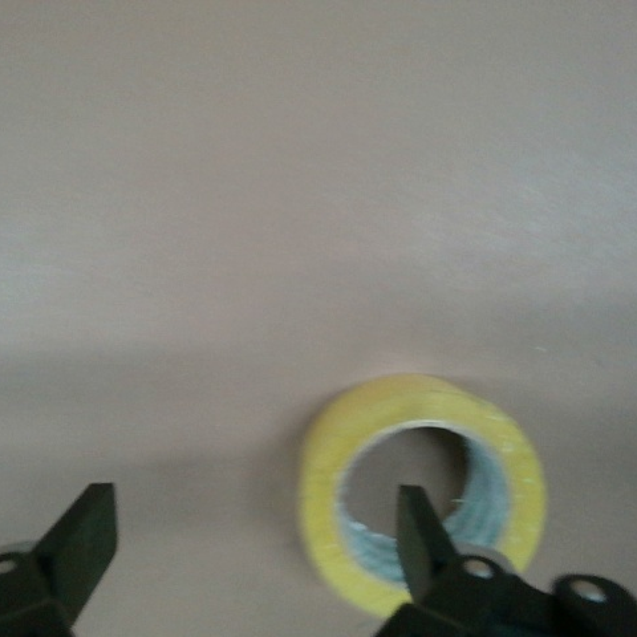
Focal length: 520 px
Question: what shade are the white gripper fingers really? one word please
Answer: black

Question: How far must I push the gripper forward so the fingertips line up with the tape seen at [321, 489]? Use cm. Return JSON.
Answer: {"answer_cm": 6.2}

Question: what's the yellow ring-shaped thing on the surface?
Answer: a roll of tape

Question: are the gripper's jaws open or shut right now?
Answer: the jaws are open, with a wide gap between them.

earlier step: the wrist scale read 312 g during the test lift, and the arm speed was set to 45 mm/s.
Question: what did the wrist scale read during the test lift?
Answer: 312 g

